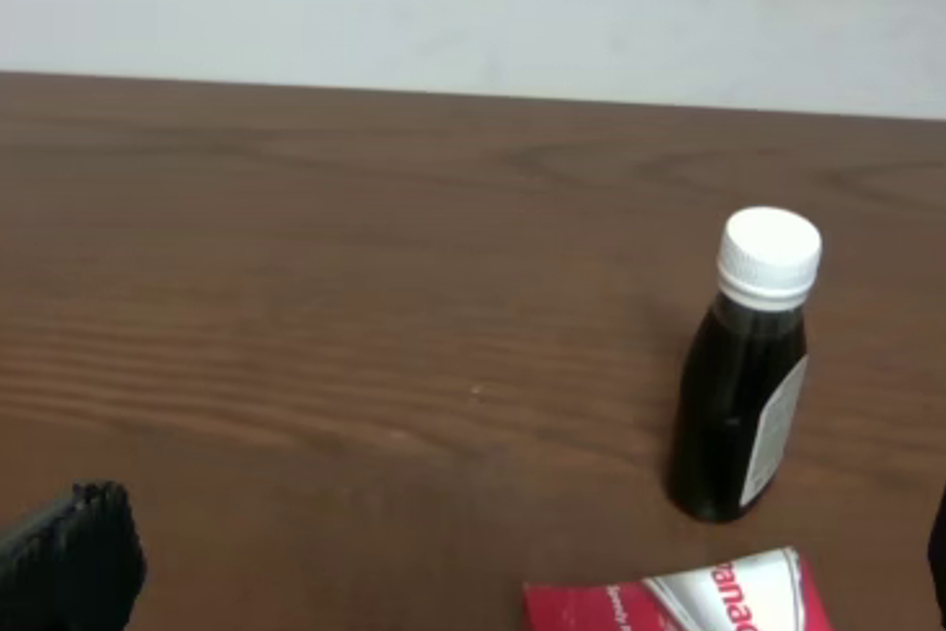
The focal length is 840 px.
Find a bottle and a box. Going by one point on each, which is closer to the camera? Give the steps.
Bottle: at (753, 376), depth ~ 26.9 cm
Box: at (688, 629), depth ~ 22.8 cm
Compare the depths: 22.8 < 26.9
Closer to the camera: box
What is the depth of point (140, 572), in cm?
9.9
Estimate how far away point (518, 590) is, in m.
0.277
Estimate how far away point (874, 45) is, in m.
0.561
